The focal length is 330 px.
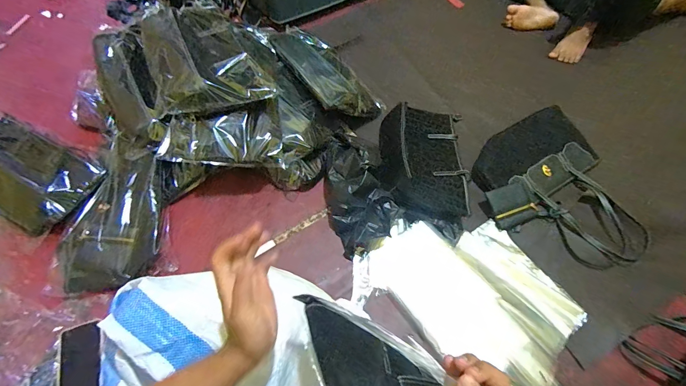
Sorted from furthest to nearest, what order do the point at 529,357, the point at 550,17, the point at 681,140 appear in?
the point at 550,17, the point at 681,140, the point at 529,357

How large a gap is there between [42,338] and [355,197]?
0.728 m

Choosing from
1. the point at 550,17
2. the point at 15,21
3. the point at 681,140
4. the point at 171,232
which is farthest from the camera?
the point at 550,17

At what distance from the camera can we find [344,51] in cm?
119.8

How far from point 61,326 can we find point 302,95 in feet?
2.507

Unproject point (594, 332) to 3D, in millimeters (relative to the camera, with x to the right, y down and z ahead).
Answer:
(609, 339, 774)

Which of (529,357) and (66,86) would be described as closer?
(529,357)

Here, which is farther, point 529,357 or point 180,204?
point 180,204

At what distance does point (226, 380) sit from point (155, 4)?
1.017 m

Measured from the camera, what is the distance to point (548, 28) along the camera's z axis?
4.803 feet

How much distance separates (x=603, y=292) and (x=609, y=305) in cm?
3.3

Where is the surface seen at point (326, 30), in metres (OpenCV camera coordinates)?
(-0.056, -0.583, 1.220)

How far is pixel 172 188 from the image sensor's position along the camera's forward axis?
0.835 meters

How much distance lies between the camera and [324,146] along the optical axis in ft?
2.954

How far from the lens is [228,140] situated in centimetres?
81.4

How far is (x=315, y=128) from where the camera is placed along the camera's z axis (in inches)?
35.50

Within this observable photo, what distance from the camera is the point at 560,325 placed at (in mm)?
763

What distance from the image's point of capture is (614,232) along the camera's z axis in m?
0.858

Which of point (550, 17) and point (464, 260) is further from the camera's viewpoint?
point (550, 17)

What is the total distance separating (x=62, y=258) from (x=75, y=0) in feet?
3.823

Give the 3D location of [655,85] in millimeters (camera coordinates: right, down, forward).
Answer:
(1319, -455, 1366)

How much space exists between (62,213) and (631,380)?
1.396m

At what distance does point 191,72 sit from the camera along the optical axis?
0.765 m
